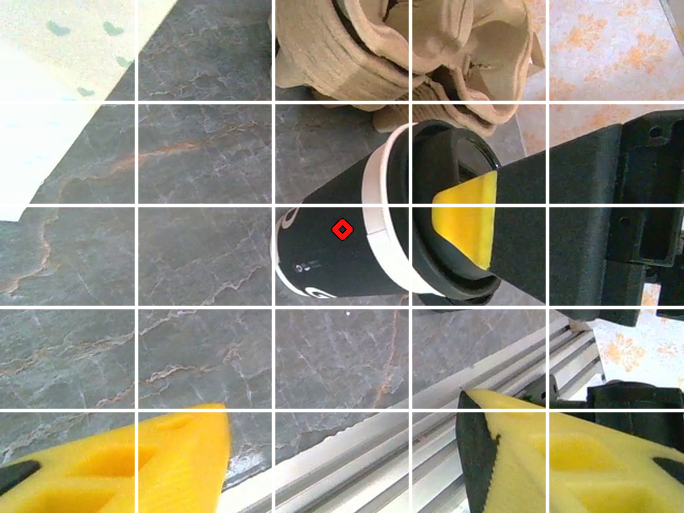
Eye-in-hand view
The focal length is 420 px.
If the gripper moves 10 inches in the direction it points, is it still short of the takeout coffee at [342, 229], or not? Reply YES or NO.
NO.
